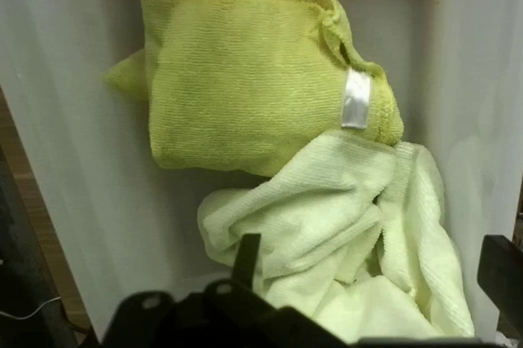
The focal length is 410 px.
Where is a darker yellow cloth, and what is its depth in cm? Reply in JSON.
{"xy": [249, 85], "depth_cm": 24.8}
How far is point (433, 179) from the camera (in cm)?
28.2
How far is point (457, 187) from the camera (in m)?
0.264
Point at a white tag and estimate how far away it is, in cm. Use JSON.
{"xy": [356, 99], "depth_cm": 25.7}
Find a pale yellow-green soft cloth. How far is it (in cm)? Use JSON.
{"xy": [326, 213], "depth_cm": 27.5}
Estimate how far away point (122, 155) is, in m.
0.297
